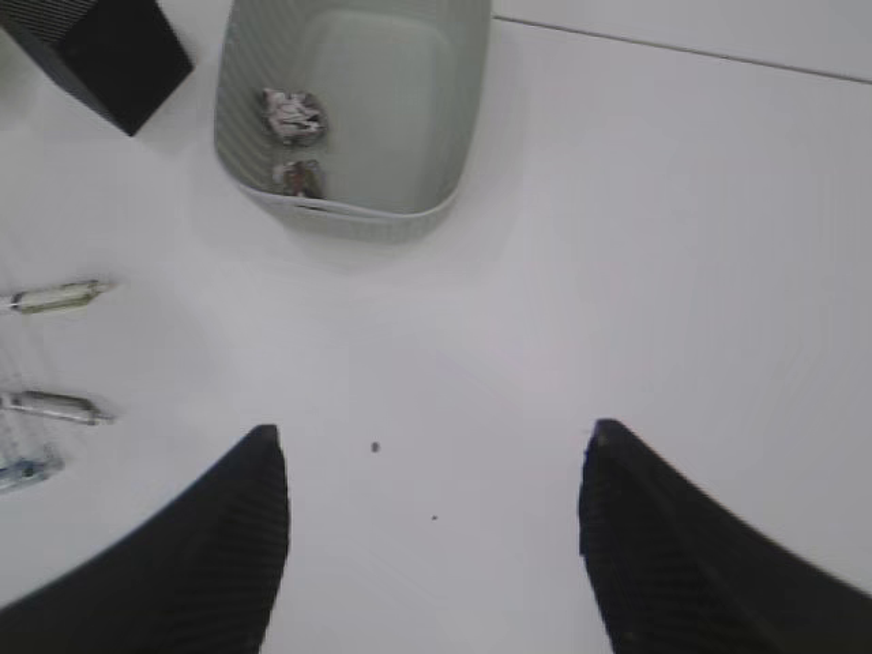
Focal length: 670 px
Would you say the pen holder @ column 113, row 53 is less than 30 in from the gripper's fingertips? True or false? true
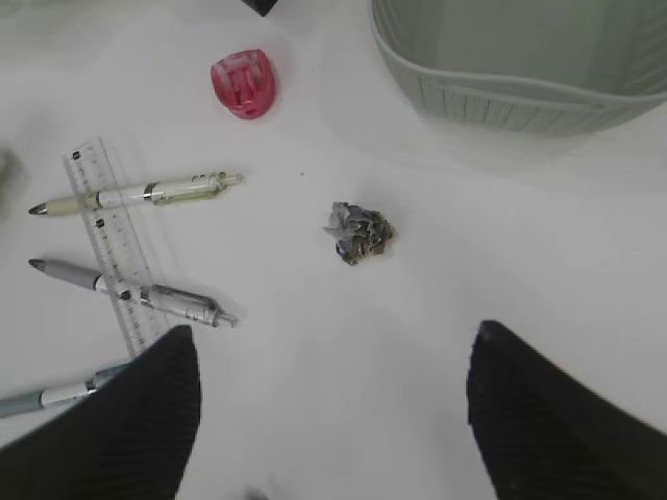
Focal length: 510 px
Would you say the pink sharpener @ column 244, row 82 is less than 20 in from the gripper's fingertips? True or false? true
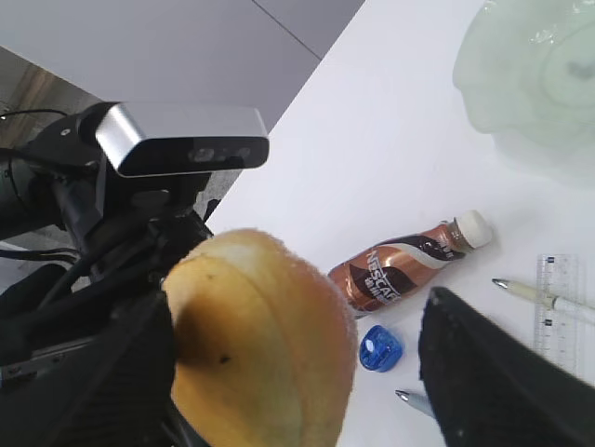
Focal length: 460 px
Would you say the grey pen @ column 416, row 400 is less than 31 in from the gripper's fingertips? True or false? true
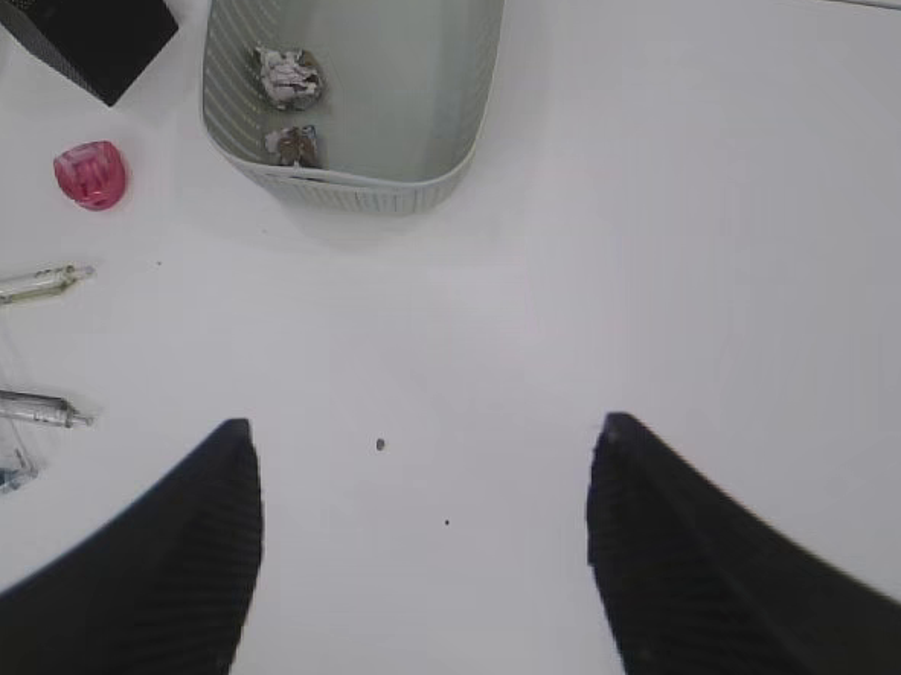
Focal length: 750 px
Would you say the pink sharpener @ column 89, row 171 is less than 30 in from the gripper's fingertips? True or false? true
